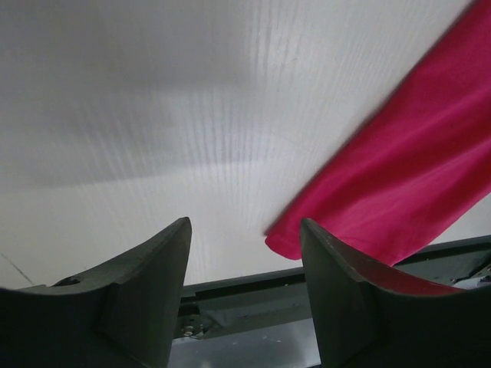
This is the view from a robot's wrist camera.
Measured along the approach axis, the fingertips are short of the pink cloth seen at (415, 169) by 5 cm.
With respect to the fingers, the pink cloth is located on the right.
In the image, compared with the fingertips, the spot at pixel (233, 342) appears lower.
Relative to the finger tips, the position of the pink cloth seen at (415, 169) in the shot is higher.
